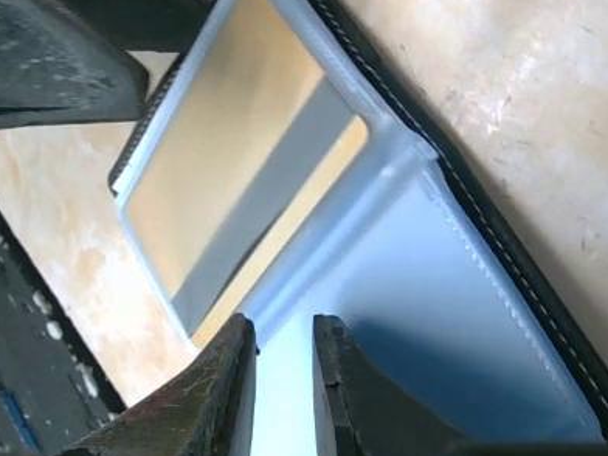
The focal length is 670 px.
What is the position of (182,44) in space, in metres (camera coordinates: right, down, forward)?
(-0.034, -0.051, 0.187)

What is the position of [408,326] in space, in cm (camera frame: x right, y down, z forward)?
(2.2, 2.1, 14.1)

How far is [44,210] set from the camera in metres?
0.282

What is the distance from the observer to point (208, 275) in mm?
185

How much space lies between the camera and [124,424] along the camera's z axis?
0.284 ft

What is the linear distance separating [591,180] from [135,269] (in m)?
0.160

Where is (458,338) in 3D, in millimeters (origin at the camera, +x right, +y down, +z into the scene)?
(30, 22, 132)

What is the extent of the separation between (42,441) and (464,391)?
0.227 metres

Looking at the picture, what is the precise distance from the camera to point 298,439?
0.170m

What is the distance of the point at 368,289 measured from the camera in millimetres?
148

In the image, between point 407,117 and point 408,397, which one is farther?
point 407,117

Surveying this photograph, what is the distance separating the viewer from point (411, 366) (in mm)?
140

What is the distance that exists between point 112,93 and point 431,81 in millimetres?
69

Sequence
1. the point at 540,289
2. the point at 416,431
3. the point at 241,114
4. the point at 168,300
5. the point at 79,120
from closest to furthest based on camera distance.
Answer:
the point at 416,431
the point at 540,289
the point at 79,120
the point at 241,114
the point at 168,300

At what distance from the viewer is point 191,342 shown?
198 mm

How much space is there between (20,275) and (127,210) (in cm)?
11.7

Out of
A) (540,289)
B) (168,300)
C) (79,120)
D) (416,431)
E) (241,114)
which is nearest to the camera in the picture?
(416,431)

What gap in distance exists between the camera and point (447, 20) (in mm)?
139

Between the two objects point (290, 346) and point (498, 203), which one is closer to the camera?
point (498, 203)

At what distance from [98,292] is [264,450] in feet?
0.348

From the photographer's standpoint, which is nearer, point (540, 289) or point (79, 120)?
point (540, 289)

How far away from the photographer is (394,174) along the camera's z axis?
141mm

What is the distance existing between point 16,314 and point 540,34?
10.41 inches
